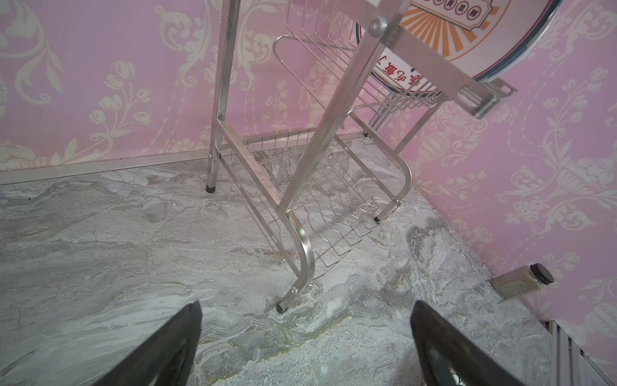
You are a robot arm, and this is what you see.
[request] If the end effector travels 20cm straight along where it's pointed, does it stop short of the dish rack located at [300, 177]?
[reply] no
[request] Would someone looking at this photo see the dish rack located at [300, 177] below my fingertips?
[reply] No.
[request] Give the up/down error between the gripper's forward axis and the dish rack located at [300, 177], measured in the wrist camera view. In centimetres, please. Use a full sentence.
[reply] Viewed through the wrist-mounted camera, the dish rack located at [300, 177] is displaced vertically from the gripper's boresight by 0.4cm up.
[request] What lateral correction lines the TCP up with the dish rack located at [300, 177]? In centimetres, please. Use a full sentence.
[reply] To line the gripper up with the dish rack located at [300, 177], it needs to move 0.3cm to the left.
